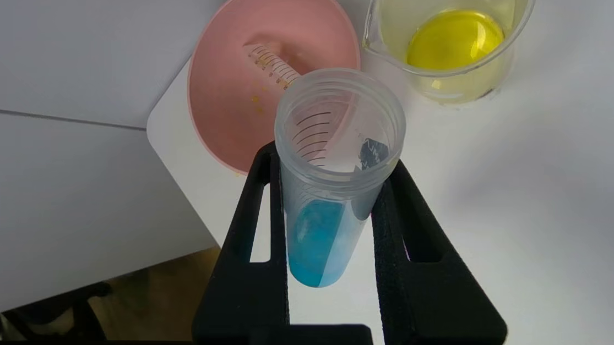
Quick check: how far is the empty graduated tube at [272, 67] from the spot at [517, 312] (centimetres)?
27.9
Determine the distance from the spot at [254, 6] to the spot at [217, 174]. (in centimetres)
18.3
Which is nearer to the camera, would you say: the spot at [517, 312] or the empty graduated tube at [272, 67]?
spot at [517, 312]
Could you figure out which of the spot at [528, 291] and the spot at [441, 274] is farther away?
spot at [528, 291]
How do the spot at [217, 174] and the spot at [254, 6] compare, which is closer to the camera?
spot at [254, 6]
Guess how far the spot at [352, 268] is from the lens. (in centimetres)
32.6
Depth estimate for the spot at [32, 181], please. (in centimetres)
36.3
